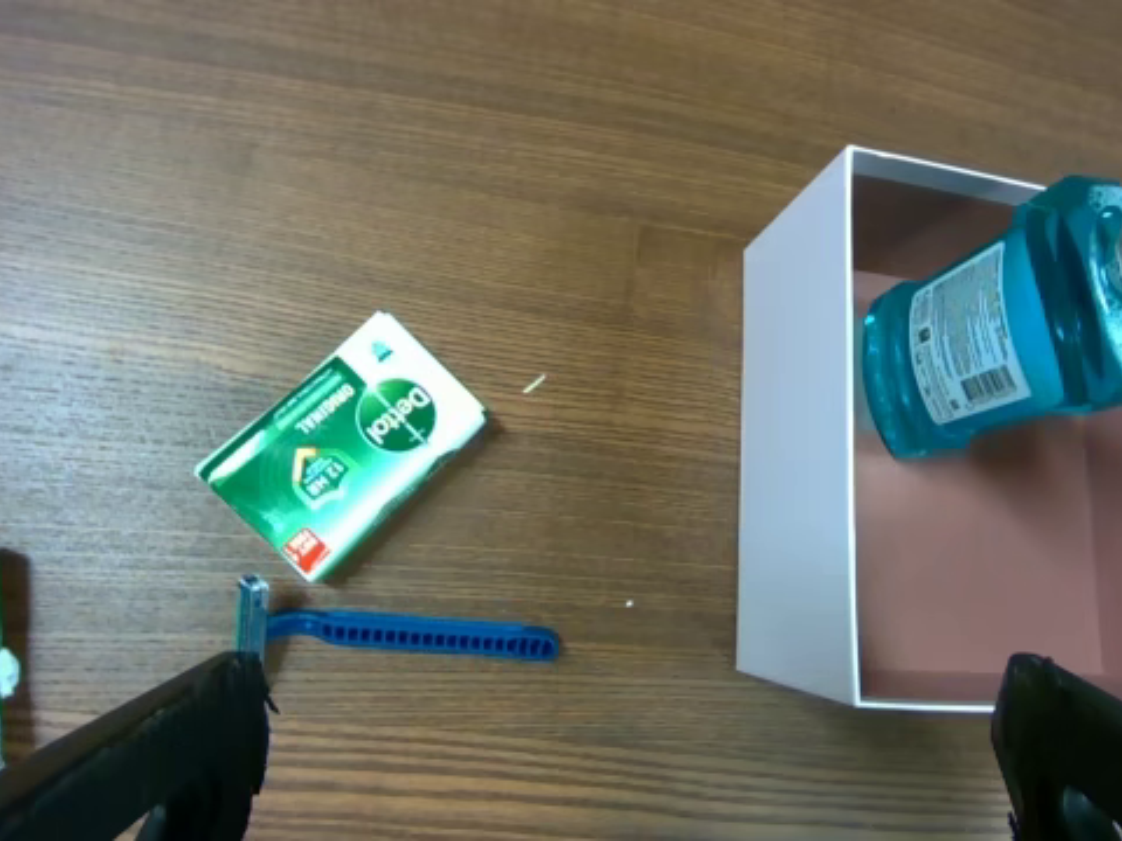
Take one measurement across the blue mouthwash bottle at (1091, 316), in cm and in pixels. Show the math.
Real span ≈ 7.3 cm
Opposite edges: (1057, 185), (1114, 404)
Apparent span = √((1114 − 1057)² + (404 − 185)²) = 226 px
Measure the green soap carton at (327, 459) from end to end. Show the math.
Real span ≈ 8.4 cm
Opposite edges: (256, 527), (434, 358)
Apparent span = √((434 − 256)² + (527 − 358)²) = 245 px
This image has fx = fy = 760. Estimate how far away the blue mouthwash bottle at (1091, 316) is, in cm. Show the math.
Distance = focal length × real span ÷ apparent span = 760 × 7.3 ÷ 226 = 24.5 cm
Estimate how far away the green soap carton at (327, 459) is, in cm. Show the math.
Distance = focal length × real span ÷ apparent span = 760 × 8.4 ÷ 245 = 26.1 cm
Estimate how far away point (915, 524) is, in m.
0.348
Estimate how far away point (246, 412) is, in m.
0.287
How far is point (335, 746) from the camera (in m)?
0.272
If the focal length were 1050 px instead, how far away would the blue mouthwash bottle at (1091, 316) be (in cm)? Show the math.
Distance = focal length × real span ÷ apparent span = 1050 × 7.3 ÷ 226 = 33.9 cm
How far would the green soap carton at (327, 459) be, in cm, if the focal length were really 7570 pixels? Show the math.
Distance = focal length × real span ÷ apparent span = 7570 × 8.4 ÷ 245 = 259.5 cm
